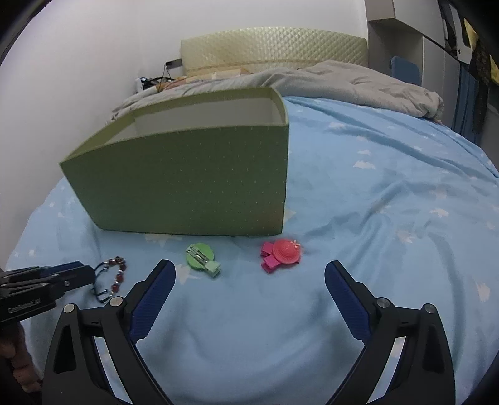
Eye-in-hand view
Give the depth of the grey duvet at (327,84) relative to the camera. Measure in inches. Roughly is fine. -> 22 in
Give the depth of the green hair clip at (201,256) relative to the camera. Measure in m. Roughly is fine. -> 0.16 m
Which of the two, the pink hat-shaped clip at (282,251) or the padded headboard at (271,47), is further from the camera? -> The padded headboard
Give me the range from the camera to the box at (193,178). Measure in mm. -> 144 mm
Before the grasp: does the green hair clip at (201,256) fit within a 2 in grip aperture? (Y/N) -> Y
